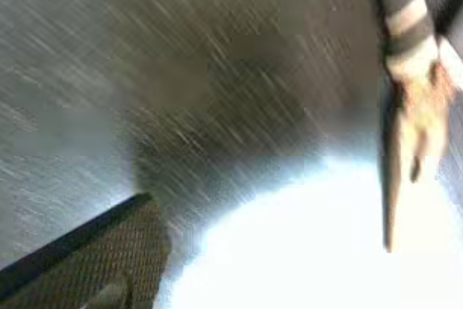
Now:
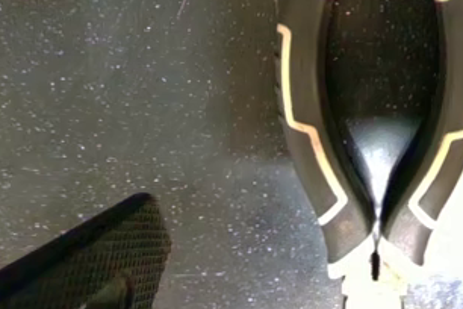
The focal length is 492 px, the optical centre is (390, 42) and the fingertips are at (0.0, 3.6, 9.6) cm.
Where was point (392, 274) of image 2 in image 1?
[444, 79]
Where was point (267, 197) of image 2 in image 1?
[343, 10]
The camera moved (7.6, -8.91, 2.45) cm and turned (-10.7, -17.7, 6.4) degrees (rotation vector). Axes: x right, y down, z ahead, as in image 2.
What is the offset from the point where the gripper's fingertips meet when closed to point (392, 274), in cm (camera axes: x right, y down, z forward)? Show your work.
Match in image 1: (444, 79)
Lens distortion: small
Without the rotation = (444, 79) rotated by (10.7, 17.7, -6.4) degrees = (608, -31)
Disparity in y = -31 - 274 = -305 px
Pixels from centre = -31 - 42 = -73 px
Depth = (focal length * move down - pixels from centre * move ahead) / disparity = (492 * (-8.91) - (-73) * 2.45) / (-305) = (-4383.72 - (-178.85)) / (-305) = -4204.87 / (-305) = 13.8 cm
Right of the camera = (x - centre x) * depth / focal length = (392 - 390) * 13.8 / 492 = 0.1 cm
Down from the camera = (y - centre y) * depth / focal length = (274 - 42) * 13.8 / 492 = 6.5 cm
Offset = (right, down, depth) - fingertips = (0.1, 6.5, 13.8) - (0.0, 3.6, 9.6) = (0.1, 2.9, 4.2) cm
Between the fingers? no
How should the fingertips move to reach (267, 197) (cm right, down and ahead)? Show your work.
Match in image 1: (343, 10)
Lens distortion: small
Without the rotation = (343, 10) rotated by (10.7, 17.7, -6.4) degrees = (489, -90)
Disparity in y = -90 - 197 = -287 px
Pixels from centre = -90 - 42 = -132 px
Depth = (focal length * move down - pixels from centre * move ahead) / disparity = (492 * (-8.91) - (-132) * 2.45) / (-287) = (-4383.72 - (-323.4)) / (-287) = -4060.32 / (-287) = 14.1 cm
Right of the camera = (x - centre x) * depth / focal length = (267 - 390) * 14.1 / 492 = -3.5 cm
Down from the camera = (y - centre y) * depth / focal length = (197 - 42) * 14.1 / 492 = 4.4 cm
Offset = (right, down, depth) - fingertips = (-3.5, 4.4, 14.1) - (0.0, 3.6, 9.6) = (-3.5, 0.8, 4.5) cm
Between the fingers? no
